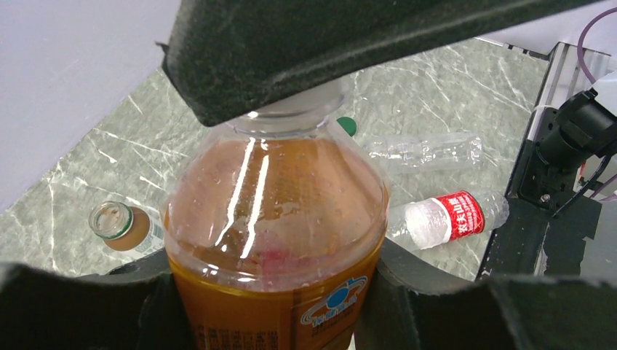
The 3D distance between pixel (321, 183) and pixel (185, 160) comes to 53 centimetres.
The 3D distance between pixel (345, 258) and pixel (122, 130) comes to 64 centimetres.
The 3D distance between pixel (29, 156) and pixel (345, 142) comes to 65 centimetres.
Along the camera's viewing axis, pixel (122, 130) is 59 centimetres out.
Depth comparison of pixel (29, 156) and pixel (345, 142): the farther is pixel (29, 156).
